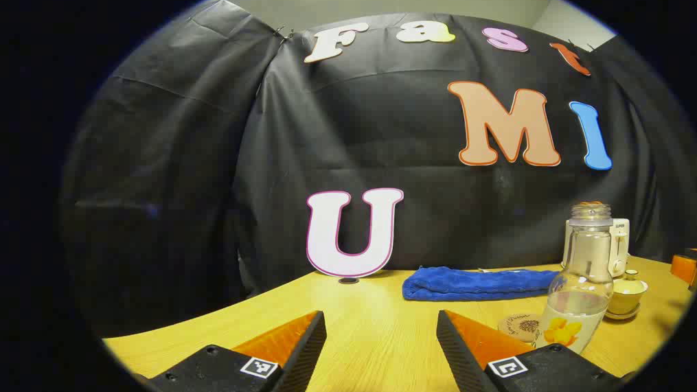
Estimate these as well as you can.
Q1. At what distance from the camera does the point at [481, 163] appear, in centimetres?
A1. I'd say 55.2 centimetres.

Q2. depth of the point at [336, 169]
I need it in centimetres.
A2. Close to 73.5 centimetres.

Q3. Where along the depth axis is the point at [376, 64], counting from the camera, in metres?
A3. It's about 0.710 metres away.

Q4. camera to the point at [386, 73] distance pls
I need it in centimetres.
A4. Approximately 68.9 centimetres.

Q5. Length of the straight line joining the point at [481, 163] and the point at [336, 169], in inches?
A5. roughly 18.1 inches

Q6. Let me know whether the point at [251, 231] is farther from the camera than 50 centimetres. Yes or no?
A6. Yes.

